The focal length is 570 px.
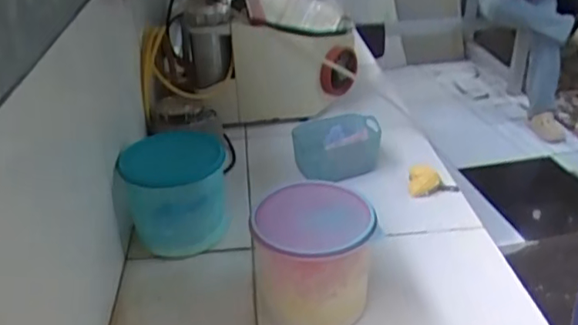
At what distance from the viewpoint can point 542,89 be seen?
2.562 meters

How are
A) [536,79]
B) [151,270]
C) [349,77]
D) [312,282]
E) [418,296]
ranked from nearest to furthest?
[312,282]
[418,296]
[151,270]
[349,77]
[536,79]

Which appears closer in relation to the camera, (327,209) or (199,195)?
(327,209)

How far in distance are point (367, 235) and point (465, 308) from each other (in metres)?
0.199

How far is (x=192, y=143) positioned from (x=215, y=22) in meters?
0.379

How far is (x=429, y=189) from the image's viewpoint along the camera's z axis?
1.039m

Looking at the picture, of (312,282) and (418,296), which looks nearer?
(312,282)

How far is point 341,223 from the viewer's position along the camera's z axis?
0.739 meters

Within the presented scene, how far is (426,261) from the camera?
88.9 centimetres

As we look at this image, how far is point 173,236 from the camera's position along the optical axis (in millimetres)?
931

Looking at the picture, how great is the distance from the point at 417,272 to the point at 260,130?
0.584 metres

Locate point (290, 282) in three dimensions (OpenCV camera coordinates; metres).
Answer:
(0.002, 0.159, 0.759)

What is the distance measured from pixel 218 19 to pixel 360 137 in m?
0.409

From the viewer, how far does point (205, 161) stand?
2.963 feet

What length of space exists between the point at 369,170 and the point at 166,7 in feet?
3.624

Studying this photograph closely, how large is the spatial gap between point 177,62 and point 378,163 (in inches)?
26.54

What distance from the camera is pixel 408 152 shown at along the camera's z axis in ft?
3.699

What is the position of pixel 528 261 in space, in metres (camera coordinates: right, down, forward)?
(0.859, 0.356, 2.055)

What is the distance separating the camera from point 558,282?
6.505ft

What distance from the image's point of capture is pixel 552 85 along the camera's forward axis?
8.269 ft

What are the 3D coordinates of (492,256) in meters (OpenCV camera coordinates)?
(0.315, 0.145, 0.888)

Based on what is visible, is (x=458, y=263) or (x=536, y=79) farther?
(x=536, y=79)

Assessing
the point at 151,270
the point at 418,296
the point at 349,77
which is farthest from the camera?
the point at 349,77
